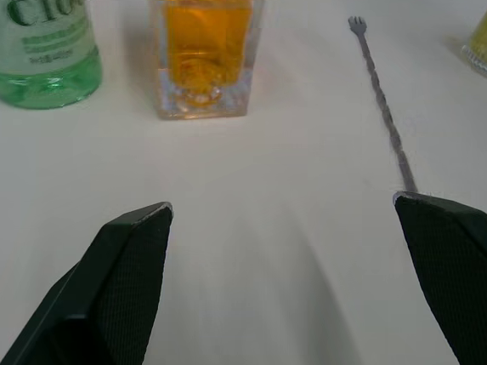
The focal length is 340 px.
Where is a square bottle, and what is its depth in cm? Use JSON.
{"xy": [204, 42], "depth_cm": 16.9}
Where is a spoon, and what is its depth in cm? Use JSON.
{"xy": [382, 101], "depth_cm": 23.7}
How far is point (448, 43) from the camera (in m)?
0.316
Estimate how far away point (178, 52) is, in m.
0.173
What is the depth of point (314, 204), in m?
0.170
